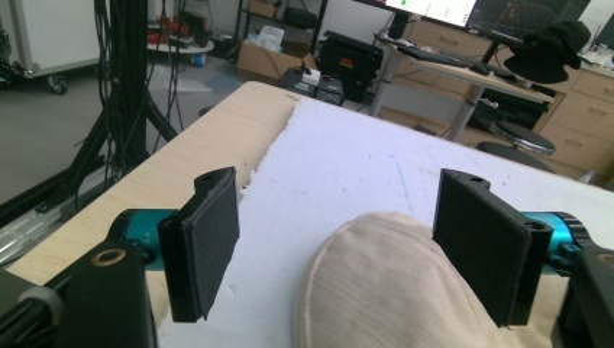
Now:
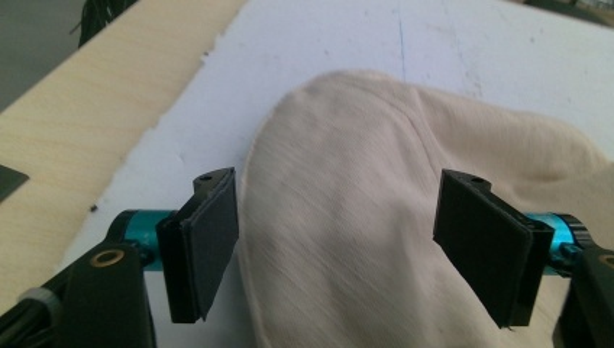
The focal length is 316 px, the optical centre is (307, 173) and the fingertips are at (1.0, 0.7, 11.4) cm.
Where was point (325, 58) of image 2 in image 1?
[343, 195]
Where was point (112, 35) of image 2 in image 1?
[154, 164]
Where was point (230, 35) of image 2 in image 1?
[263, 171]
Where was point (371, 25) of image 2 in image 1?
[376, 167]
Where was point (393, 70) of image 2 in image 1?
[401, 207]
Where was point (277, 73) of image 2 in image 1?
[306, 207]
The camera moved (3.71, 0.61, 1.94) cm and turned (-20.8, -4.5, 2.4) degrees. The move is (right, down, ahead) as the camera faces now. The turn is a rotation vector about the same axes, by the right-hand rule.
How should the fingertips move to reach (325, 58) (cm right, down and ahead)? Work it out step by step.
In image 1: (343, 195)
Lens distortion: small
Without the rotation = (343, 195) rotated by (20.8, 4.5, -2.4) degrees = (369, 75)
Parallax in x = 369 - 325 = 44 px
Pixels from centre = 369 - 307 = 62 px
Depth = (focal length × move right - pixels from centre × move ahead) / parallax = (316 × 3.71 - 62 × 1.94) / 44 = (1172.36 - 120.28) / 44 = 1052.08 / 44 = 23.9 cm
Right of the camera = (x - centre x) × depth / focal length = (325 - 307) × 23.9 / 316 = 1.4 cm
Down from the camera = (y - centre y) × depth / focal length = (58 - 173) × 23.9 / 316 = -8.7 cm
Offset = (right, down, depth) - fingertips = (1.4, -8.7, 23.9) - (1.0, 0.7, 11.4) = (0.4, -9.4, 12.5) cm
Between the fingers? no
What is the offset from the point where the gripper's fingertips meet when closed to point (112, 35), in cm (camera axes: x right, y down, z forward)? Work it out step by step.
In image 1: (154, 164)
Lens distortion: small
Without the rotation = (154, 164) rotated by (20.8, 4.5, -2.4) degrees = (171, 52)
Parallax in x = 171 - 112 = 59 px
Pixels from centre = 171 - 307 = -136 px
Depth = (focal length × move right - pixels from centre × move ahead) / parallax = (316 × 3.71 - (-136) × 1.94) / 59 = (1172.36 - (-263.84)) / 59 = 1436.2 / 59 = 24.3 cm
Right of the camera ≈ -15.2 cm
Down from the camera ≈ -10.7 cm
Offset = (right, down, depth) - fingertips = (-15.2, -10.7, 24.3) - (1.0, 0.7, 11.4) = (-16.2, -11.4, 12.9) cm
Between the fingers? no
